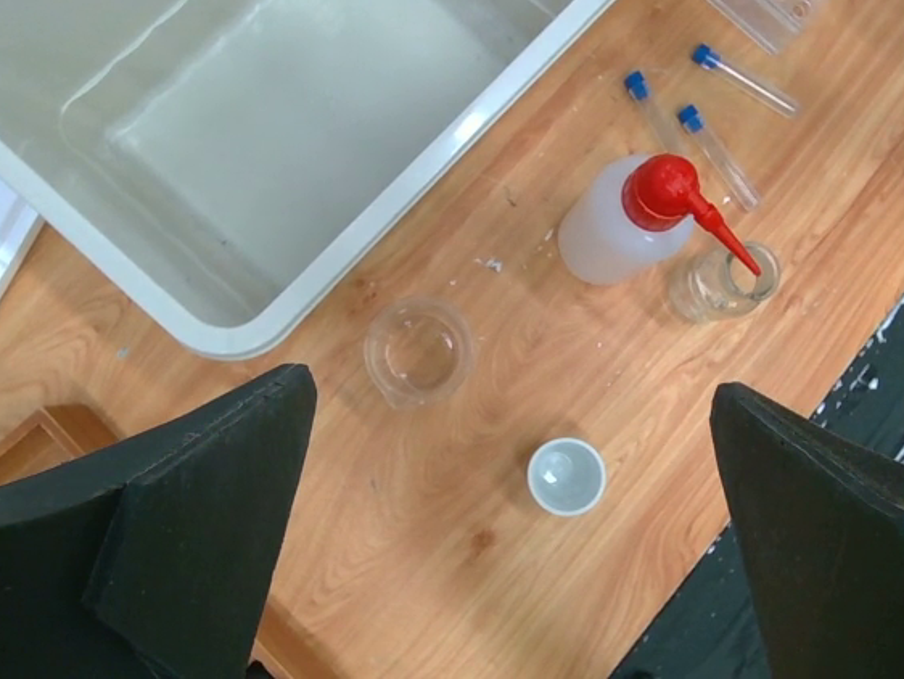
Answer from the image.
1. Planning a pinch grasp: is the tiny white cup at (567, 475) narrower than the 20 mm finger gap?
no
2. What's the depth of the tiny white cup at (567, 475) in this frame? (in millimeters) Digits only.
415
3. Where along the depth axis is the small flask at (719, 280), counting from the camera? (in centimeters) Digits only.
42.1
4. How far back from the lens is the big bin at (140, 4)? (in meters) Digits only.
0.380
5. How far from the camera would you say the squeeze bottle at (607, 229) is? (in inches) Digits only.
14.2
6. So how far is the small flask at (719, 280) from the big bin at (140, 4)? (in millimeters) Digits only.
366
